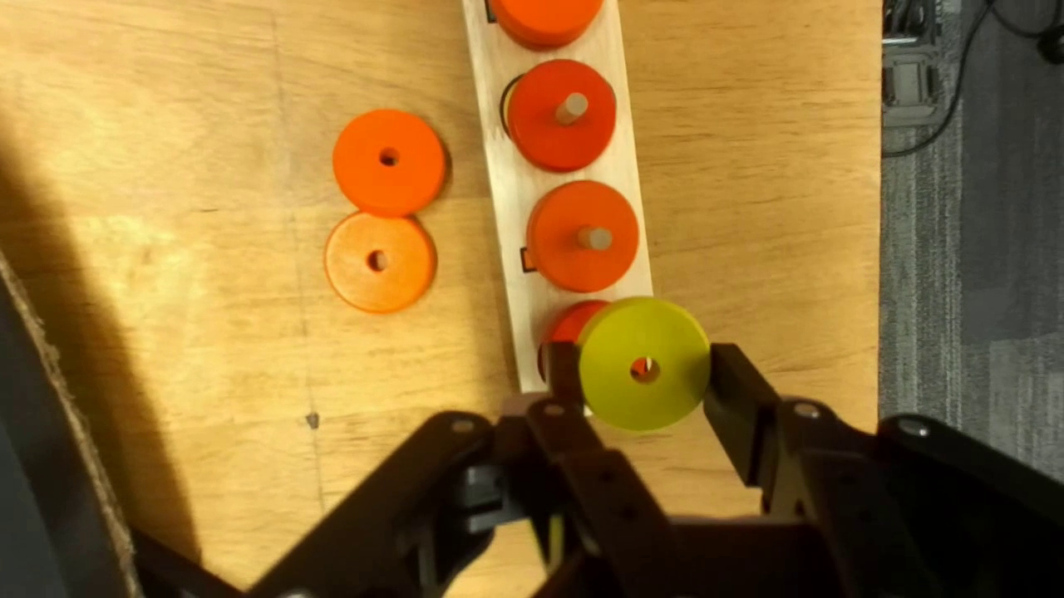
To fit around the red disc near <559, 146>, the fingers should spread 36 millimeters.
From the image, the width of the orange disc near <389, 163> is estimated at 37 millimeters.
